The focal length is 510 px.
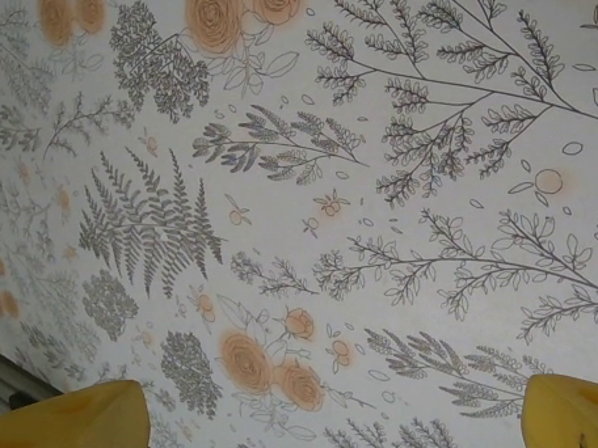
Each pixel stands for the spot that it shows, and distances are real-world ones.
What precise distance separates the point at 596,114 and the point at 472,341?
0.330 feet

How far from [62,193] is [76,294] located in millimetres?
84

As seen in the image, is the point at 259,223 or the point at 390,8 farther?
the point at 259,223

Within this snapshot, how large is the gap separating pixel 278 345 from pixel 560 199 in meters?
0.169

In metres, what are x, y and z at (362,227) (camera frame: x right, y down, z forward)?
(0.029, 0.001, 0.228)

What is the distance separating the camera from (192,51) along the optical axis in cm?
26.4

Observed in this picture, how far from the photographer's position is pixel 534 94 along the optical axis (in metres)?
0.168

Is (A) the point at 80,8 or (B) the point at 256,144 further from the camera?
(A) the point at 80,8

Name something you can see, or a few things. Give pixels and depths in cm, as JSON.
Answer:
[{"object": "metal rail", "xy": [25, 384], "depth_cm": 55.7}]

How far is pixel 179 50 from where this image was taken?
27.0cm

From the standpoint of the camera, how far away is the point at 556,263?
7.04 inches

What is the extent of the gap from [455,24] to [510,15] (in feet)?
0.064

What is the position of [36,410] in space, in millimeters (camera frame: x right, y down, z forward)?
(-40, 29, 81)

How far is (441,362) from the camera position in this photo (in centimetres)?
22.1

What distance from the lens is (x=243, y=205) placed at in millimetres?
271

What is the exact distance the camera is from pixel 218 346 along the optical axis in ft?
1.047

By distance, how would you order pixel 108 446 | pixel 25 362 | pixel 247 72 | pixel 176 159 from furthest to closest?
1. pixel 25 362
2. pixel 176 159
3. pixel 247 72
4. pixel 108 446

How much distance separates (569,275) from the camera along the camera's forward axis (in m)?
0.177
